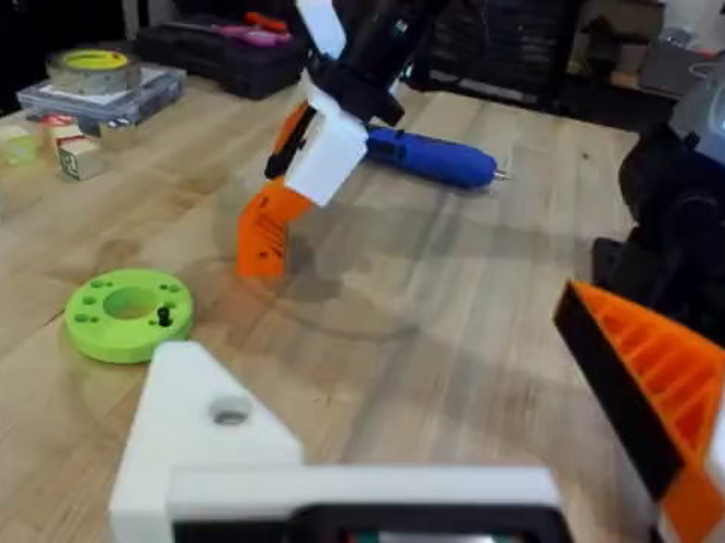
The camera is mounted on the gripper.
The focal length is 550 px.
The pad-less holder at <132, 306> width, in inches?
3
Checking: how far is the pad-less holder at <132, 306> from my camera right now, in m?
0.42
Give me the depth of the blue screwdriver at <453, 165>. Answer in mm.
622
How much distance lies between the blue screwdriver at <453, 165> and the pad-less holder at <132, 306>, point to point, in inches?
15
